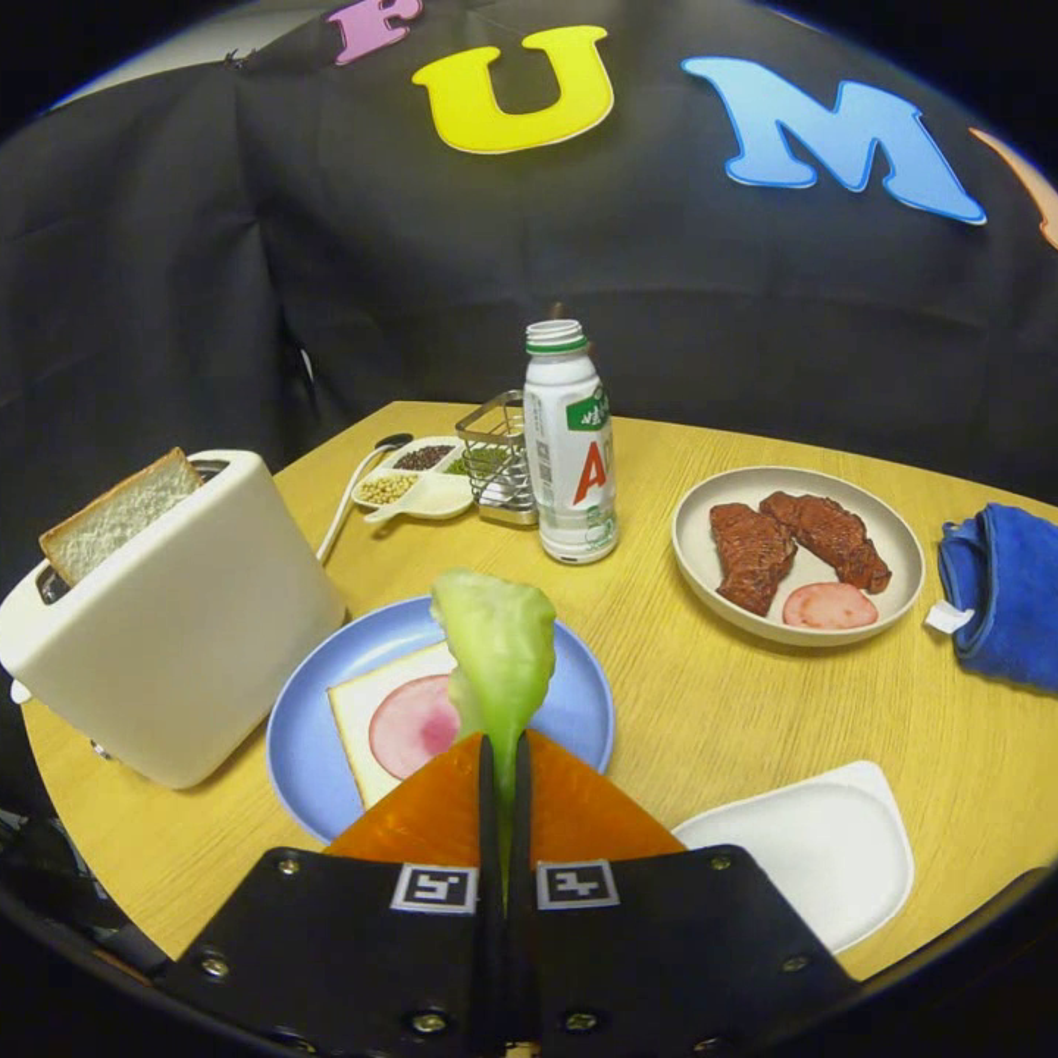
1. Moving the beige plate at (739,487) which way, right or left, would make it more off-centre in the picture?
right
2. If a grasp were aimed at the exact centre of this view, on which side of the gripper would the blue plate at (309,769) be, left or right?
left
